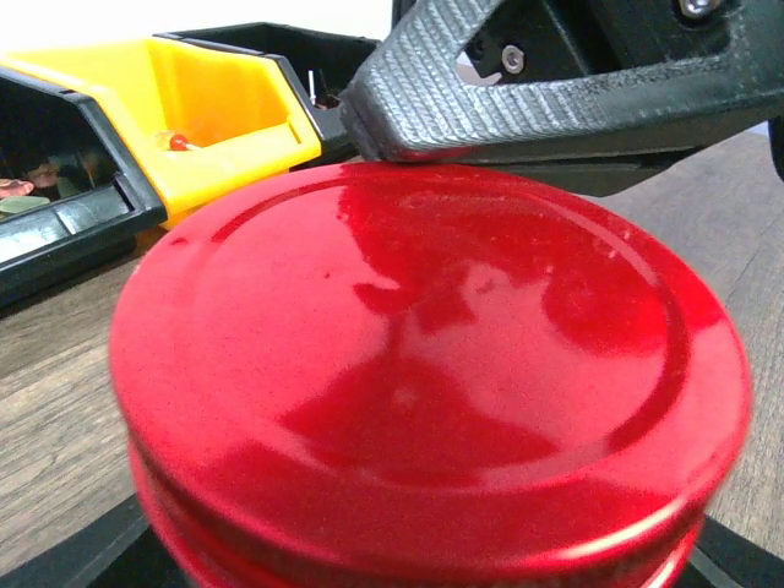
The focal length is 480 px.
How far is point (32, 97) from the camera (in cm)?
27.0
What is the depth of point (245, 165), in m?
0.299
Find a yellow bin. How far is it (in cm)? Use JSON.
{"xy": [228, 92], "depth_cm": 35.0}
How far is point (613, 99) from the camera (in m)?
0.076
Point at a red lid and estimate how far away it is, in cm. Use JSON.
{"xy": [429, 380], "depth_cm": 5.0}
